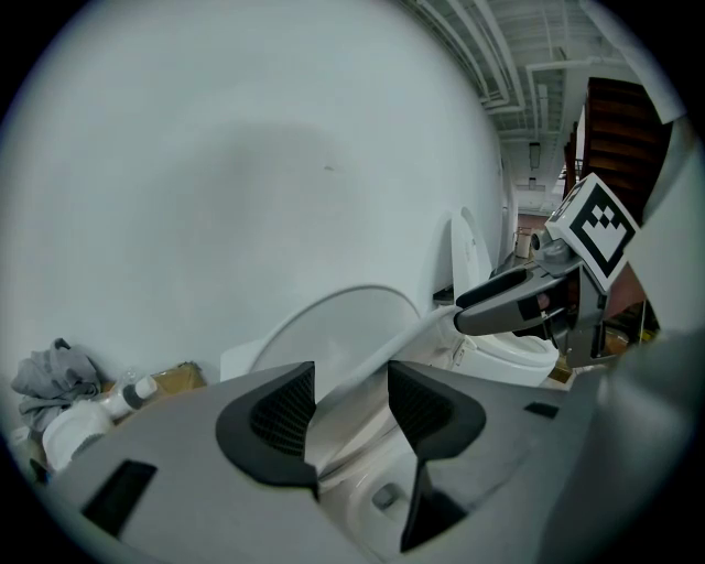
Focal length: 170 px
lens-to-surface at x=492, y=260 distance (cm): 180.9
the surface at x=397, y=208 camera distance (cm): 53.1
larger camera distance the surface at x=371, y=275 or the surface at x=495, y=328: surface at x=371, y=275
